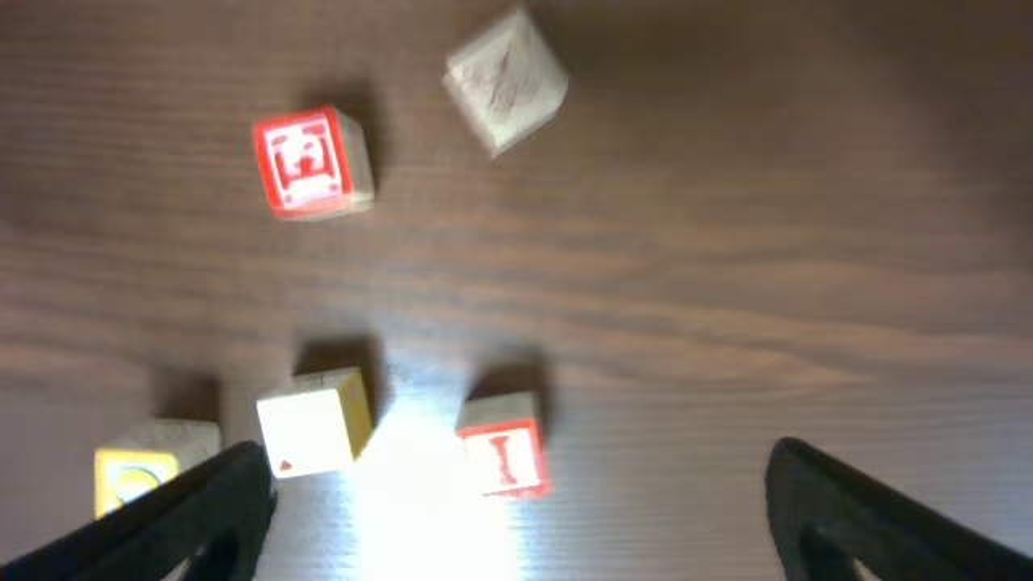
Q: To drag the plain pale block at x=167, y=444 away from the cube at x=501, y=434, should I pull it rightward in the picture?
A: no
Q: Shove the cube at x=501, y=434 toward the plain pale block at x=167, y=444: does it go left or right in this picture?
A: left
